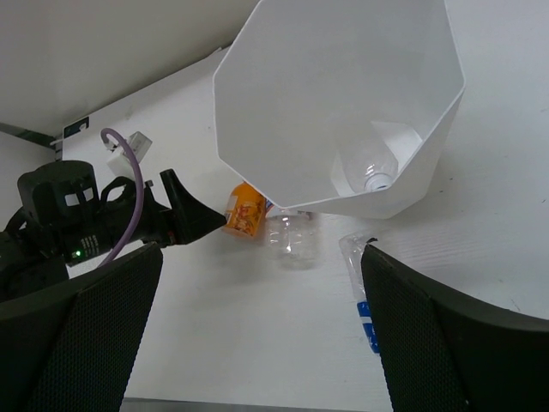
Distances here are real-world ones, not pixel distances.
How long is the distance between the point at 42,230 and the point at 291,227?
35.4 centimetres

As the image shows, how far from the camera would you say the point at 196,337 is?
0.642 m

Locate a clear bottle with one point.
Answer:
[368, 168]

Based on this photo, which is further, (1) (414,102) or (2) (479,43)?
(2) (479,43)

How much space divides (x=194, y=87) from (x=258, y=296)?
0.475 metres

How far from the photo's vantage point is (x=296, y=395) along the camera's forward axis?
539 mm

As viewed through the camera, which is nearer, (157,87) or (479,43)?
(479,43)

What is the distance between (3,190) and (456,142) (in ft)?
3.445

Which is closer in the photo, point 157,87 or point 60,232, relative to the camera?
point 60,232

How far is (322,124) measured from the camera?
503 mm

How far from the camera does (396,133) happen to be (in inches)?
20.60

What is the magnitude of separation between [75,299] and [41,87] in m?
0.903

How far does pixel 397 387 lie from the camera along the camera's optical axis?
0.337 feet

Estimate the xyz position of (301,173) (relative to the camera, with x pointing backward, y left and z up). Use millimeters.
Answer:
(-465, -37, 52)

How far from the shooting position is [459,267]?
46.2cm

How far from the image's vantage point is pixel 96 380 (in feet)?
0.317

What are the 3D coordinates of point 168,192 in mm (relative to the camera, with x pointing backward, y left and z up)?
(-440, 139, 24)

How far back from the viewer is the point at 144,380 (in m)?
0.688
